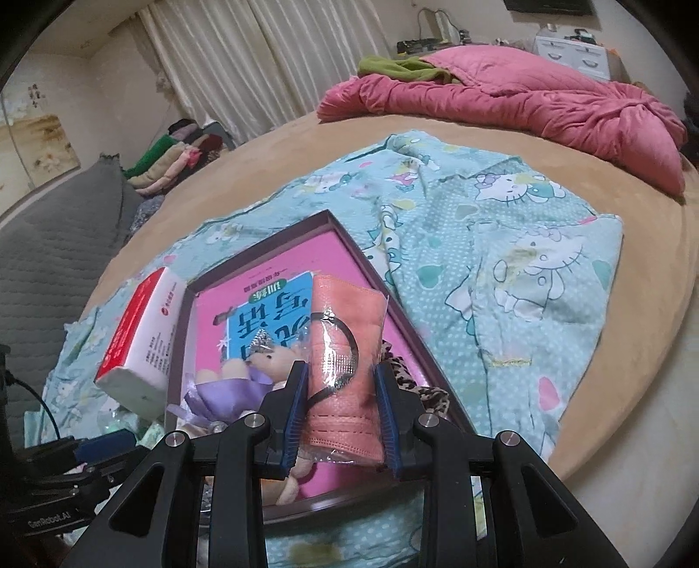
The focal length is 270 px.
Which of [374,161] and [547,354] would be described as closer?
[547,354]

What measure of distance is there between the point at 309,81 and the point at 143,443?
118.66 inches

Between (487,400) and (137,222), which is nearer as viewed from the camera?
(487,400)

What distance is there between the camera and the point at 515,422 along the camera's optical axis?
133mm

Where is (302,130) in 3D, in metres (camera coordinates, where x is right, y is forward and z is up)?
(-0.185, 1.011, 0.741)

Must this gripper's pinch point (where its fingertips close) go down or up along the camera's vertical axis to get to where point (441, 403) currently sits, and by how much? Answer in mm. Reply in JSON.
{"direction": "down", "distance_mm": 19}

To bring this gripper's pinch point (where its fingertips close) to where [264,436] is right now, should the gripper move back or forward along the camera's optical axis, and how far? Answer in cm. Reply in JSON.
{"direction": "back", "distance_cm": 5.7}

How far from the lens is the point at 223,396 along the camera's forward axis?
13.8 cm

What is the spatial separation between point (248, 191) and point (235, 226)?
19.9 cm

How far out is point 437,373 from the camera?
0.152m

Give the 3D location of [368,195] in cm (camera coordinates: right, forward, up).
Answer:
(3.5, 38.0, 15.3)

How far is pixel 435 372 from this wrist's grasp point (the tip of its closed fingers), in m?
0.062

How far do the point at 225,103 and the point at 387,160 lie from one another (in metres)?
2.533

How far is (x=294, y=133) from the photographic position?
3.349ft

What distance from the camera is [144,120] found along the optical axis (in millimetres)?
1661

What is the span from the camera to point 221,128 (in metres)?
2.003

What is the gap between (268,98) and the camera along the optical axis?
2.059 m

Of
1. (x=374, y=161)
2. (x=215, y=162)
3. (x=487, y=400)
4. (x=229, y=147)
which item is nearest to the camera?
(x=487, y=400)

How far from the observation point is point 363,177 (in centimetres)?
43.5

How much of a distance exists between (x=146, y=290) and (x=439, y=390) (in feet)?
1.105

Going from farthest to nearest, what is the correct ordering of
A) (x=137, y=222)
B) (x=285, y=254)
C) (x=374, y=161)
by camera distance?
(x=137, y=222)
(x=374, y=161)
(x=285, y=254)

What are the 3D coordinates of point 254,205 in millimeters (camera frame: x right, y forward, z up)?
(-193, 532, 201)

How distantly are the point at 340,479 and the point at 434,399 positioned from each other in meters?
0.082

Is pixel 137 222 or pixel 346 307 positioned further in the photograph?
pixel 137 222

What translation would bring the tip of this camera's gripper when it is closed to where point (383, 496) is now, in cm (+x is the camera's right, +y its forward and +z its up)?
(2.3, 0.3, -8.4)

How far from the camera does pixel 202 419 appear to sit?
0.438ft

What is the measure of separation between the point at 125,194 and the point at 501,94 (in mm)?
1952
